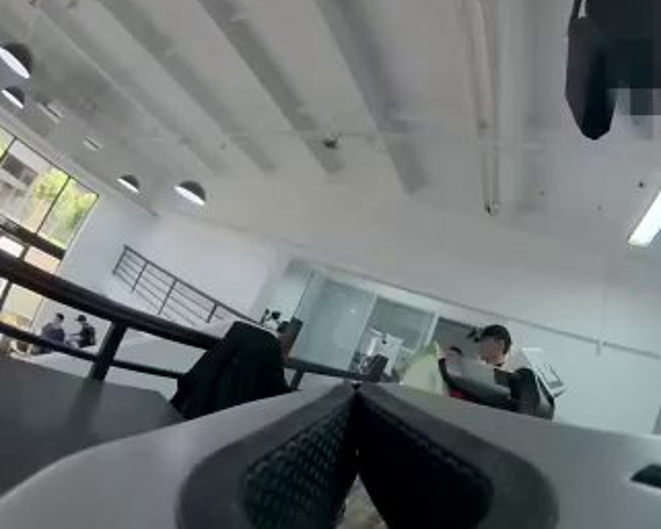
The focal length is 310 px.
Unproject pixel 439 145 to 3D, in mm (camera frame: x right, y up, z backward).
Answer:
(1062, 1166, -2801)

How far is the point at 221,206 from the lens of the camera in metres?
5.253

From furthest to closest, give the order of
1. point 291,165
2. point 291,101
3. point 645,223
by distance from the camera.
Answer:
point 291,165 > point 291,101 > point 645,223

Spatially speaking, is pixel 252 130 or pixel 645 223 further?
pixel 252 130

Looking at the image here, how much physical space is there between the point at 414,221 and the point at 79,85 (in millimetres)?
5701

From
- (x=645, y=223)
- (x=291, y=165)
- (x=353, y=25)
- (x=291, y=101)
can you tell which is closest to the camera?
(x=645, y=223)

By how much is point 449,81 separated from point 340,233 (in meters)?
2.338

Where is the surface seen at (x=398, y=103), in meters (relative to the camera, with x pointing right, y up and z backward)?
(0.612, 1.475, -2.597)

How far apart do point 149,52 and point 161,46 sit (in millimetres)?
168

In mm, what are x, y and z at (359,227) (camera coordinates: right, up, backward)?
(366, 473, -3962)

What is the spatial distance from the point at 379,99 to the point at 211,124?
2.658 meters

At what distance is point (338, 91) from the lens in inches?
110.72

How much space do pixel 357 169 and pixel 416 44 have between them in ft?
6.442

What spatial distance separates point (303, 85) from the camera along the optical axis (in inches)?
115.39

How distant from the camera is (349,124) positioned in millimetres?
3173

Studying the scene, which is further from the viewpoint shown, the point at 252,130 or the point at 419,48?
the point at 252,130

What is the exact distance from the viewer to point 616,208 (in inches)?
87.25

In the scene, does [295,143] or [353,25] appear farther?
[295,143]

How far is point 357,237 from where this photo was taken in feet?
12.918

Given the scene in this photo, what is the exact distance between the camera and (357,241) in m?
3.922

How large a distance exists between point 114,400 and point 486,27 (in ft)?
8.127

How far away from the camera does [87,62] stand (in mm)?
3365

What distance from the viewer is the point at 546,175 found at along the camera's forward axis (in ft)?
7.765
